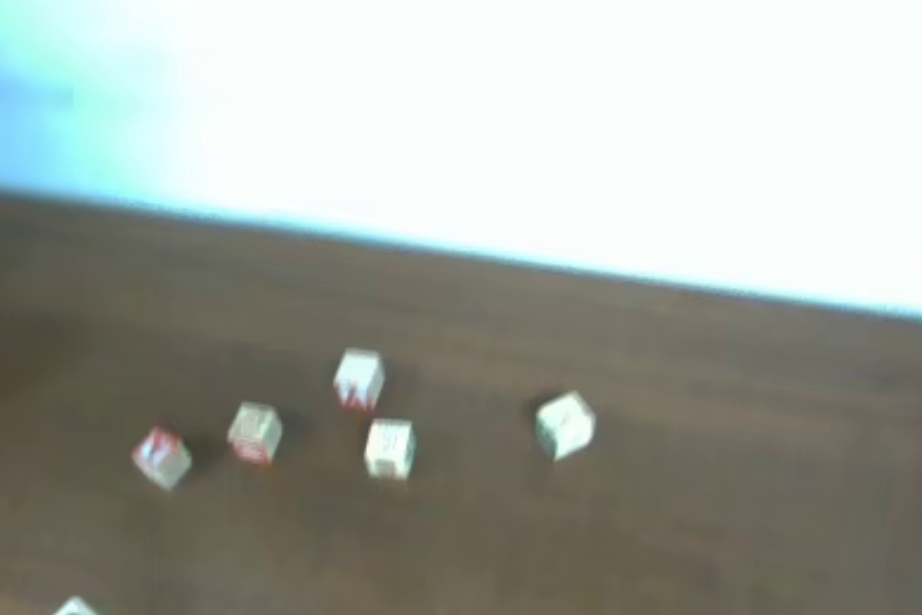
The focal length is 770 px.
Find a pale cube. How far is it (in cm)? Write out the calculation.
Location: (568, 422)
Edges: (539, 438), (591, 412)
Apparent span = √((591 - 539)² + (438 - 412)²) = 58 px
Real span ≈ 4.4 cm
Distance from the camera = focal length × real span / apparent span = 770 × 4.4 / 58 = 58.4 cm
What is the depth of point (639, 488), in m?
0.563
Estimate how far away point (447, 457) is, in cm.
60.3
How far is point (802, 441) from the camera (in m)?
0.565
